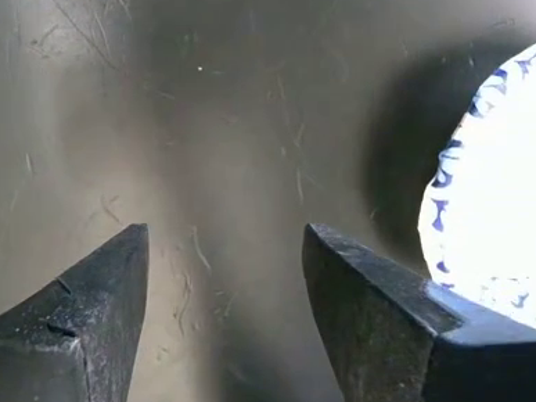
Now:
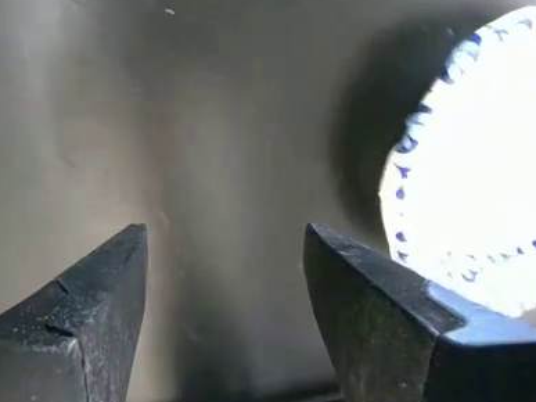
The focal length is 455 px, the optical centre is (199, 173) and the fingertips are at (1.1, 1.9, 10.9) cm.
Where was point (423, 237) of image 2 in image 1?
[465, 265]
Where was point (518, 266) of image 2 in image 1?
out of view
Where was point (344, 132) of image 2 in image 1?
[373, 165]
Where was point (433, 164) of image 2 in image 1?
[470, 195]
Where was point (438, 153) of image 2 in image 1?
[474, 184]
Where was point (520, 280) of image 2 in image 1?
out of view
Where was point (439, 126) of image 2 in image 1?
[474, 159]
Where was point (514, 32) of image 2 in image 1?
out of view
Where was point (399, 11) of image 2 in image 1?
[418, 44]
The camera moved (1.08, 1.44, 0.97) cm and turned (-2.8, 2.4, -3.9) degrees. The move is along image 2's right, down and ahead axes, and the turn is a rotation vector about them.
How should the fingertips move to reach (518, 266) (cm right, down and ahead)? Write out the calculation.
Match in image 1: out of view, so can't triangulate
Depth ≈ 28.9 cm
Right of the camera ≈ 20.6 cm
Down from the camera ≈ 6.0 cm
From the fingertips = (right, down, depth) − fingertips = (20.6, 6.0, 28.9) − (1.1, 1.9, 10.9) = (19.5, 4.1, 18.0) cm
Between the fingers? no
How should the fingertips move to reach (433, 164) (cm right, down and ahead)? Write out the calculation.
Match in image 1: (470, 195)
Lens distortion: small
With the camera's turn undone = (470, 195) rotated by (2.8, -2.4, 3.9) degrees = (443, 190)
Shift in y = 190 − 164 = 26 px
Pixels from centre = 190 − 173 = 17 px
Depth = (focal length × move down − pixels from centre × move ahead) ÷ shift = (455 × 1.44 − 17 × 0.97) ÷ 26 = (655.2 − 16.49) ÷ 26 = 638.71 ÷ 26 = 24.6 cm
Right of the camera = (x − centre x) × depth ÷ focal length = (433 − 199) × 24.6 ÷ 455 = 12.7 cm
Down from the camera = (y − centre y) × depth ÷ focal length = (164 − 173) × 24.6 ÷ 455 = -0.5 cm
From the fingertips = (right, down, depth) − fingertips = (12.7, -0.5, 24.6) − (1.1, 1.9, 10.9) = (11.6, -2.4, 13.7) cm
Between the fingers? no
